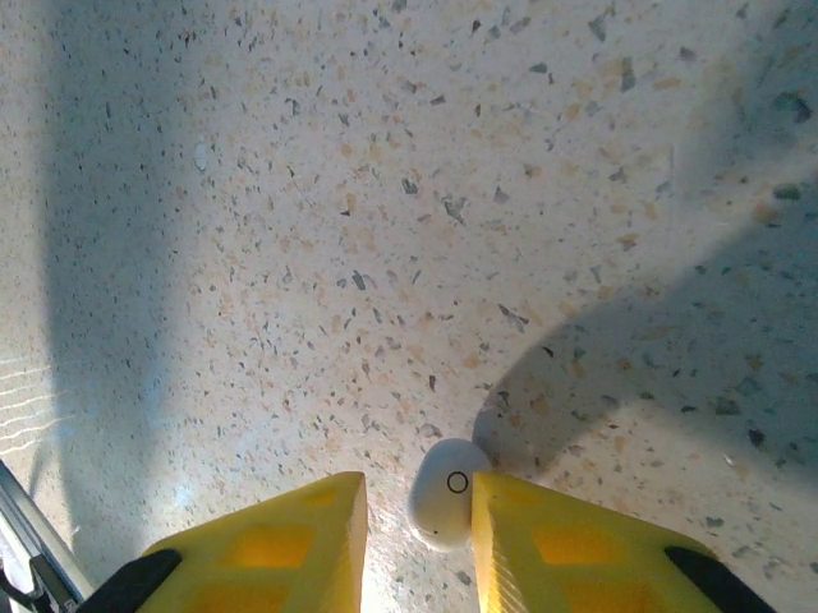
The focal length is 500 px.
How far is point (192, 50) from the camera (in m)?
0.143
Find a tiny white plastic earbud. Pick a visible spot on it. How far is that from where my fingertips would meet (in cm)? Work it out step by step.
Where the fingertips would meet: at (418, 497), depth ~ 9.3 cm
Tiny white plastic earbud: at (446, 502), depth ~ 9.7 cm
Forward = object depth - fingertip depth = 9.7 - 9.3 = 0.4 cm
Right of the fingertips ~ 0.6 cm
Down from the fingertips ~ 0.2 cm
Straight-line distance = sqrt(forward**2 + right**2 + down**2) = sqrt(0.4**2 + 0.6**2 + 0.2**2) = 0.7 cm
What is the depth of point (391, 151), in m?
0.105
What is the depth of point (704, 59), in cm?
6.8
